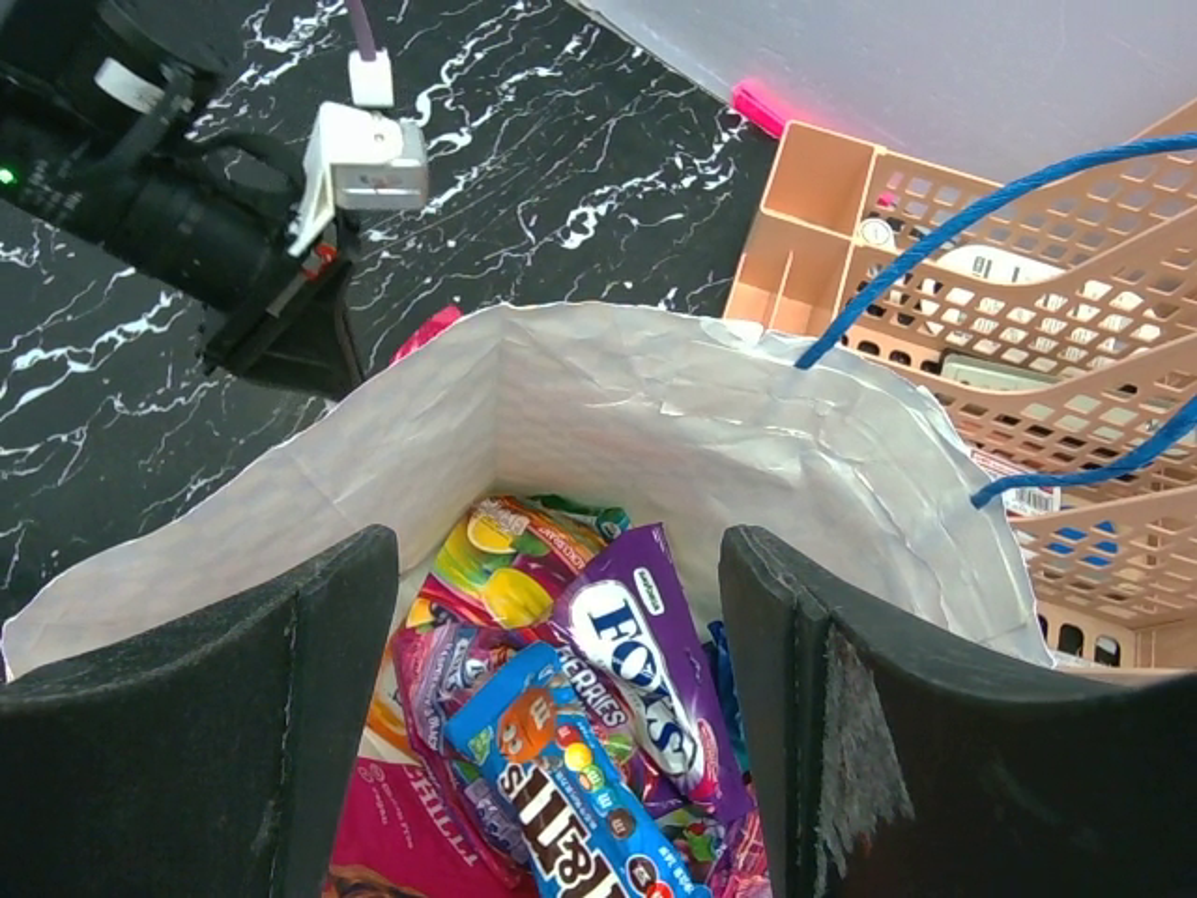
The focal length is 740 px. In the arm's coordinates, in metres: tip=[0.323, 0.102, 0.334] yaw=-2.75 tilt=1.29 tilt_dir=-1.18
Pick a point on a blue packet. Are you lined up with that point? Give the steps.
Blue packet: at (595, 846)
Spot straight below the gripper: (556, 663)
Gap right in the picture ≈ 0.016 m
Gap up in the picture ≈ -0.069 m
Picture right, in the arm's axes = (cos(yaw), sin(yaw)) = (cos(-2.75), sin(-2.75)) = (-0.924, -0.382)
Picture up, in the arm's axes = (-sin(yaw), cos(yaw)) = (0.382, -0.924)
Move = gap right × picture right + gap up × picture up = 0.016 × (-0.924, -0.382) + (-0.069) × (0.382, -0.924) = (-0.041, 0.058) m
Goal = tip + move = (0.323, 0.102) + (-0.041, 0.058) = (0.282, 0.160) m
Length of the move = √((-0.041)² + 0.058²) = 0.071 m
Lined up (within 0.02 m)? 0.071 ≥ 0.02, so no
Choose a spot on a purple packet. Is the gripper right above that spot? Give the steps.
Purple packet: at (621, 616)
Spot straight below the gripper: (556, 663)
Gap right in the picture ≈ 0.029 m
Gap up in the picture ≈ 0.020 m
Picture right, in the arm's axes = (cos(yaw), sin(yaw)) = (cos(-2.75), sin(-2.75)) = (-0.924, -0.382)
Picture up, in the arm's axes = (-sin(yaw), cos(yaw)) = (0.382, -0.924)
Move = gap right × picture right + gap up × picture up = 0.029 × (-0.924, -0.382) + 0.020 × (0.382, -0.924) = (-0.019, -0.030) m
Goal = tip + move = (0.323, 0.102) + (-0.019, -0.030) = (0.304, 0.072) m
Length of the move = √((-0.019)² + (-0.030)²) = 0.036 m
Lined up (within 0.02 m)? 0.036 ≥ 0.02, so no
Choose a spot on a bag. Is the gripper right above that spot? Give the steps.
Bag: at (679, 420)
Spot straight below the gripper: (556, 663)
Gap right in the picture ≈ 0.043 m
Gap up in the picture ≈ 0.076 m
Picture right, in the arm's axes = (cos(yaw), sin(yaw)) = (cos(-2.75), sin(-2.75)) = (-0.924, -0.382)
Picture up, in the arm's axes = (-sin(yaw), cos(yaw)) = (0.382, -0.924)
Move = gap right × picture right + gap up × picture up = 0.043 × (-0.924, -0.382) + 0.076 × (0.382, -0.924) = (-0.011, -0.087) m
Goal = tip + move = (0.323, 0.102) + (-0.011, -0.087) = (0.312, 0.015) m
Length of the move = √((-0.011)² + (-0.087)²) = 0.088 m
Lined up (within 0.02 m)? 0.088 ≥ 0.02, so no
